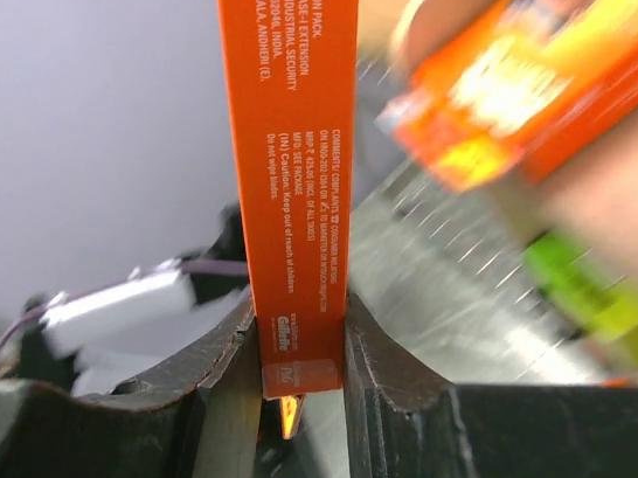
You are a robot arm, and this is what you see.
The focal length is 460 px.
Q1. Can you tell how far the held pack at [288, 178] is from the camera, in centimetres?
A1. Around 8.9 centimetres

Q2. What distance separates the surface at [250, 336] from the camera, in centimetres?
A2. Around 10.7 centimetres

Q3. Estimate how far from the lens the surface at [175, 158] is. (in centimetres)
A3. Around 83.4 centimetres

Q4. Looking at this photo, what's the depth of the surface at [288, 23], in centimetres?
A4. Around 7.4 centimetres

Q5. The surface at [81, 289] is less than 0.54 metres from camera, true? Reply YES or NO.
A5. NO

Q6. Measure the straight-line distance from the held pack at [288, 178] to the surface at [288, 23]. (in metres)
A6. Around 0.028 metres

